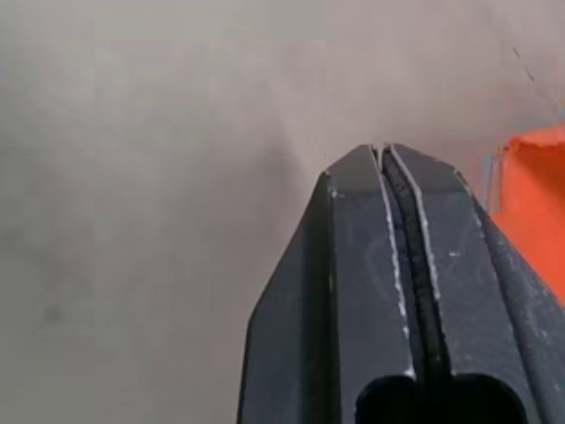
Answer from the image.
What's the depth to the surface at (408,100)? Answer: About 139mm.
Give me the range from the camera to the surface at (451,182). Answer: About 80mm.
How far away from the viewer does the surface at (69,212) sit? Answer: About 104mm.
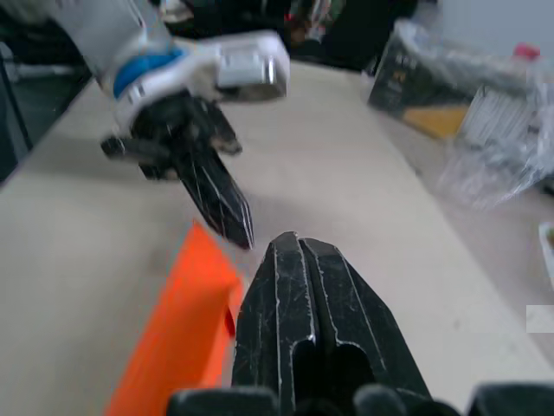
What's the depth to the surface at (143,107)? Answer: About 206mm.
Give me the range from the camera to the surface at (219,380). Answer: About 157mm.
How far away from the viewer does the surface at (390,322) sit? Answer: About 63mm.
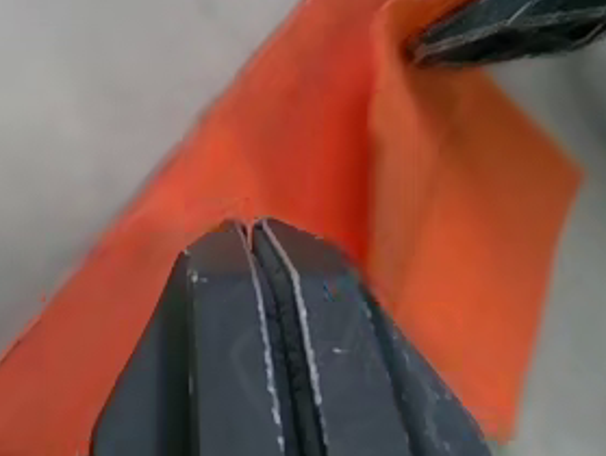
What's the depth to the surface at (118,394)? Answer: About 68mm.
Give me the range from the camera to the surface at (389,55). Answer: About 165mm.
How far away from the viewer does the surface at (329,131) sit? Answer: About 152mm.
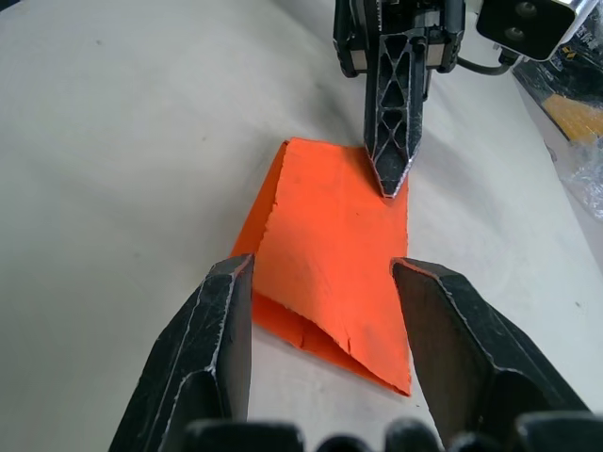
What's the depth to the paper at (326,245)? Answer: About 131mm.
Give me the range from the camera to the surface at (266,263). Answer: About 117mm.
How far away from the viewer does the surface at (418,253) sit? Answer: About 160mm.
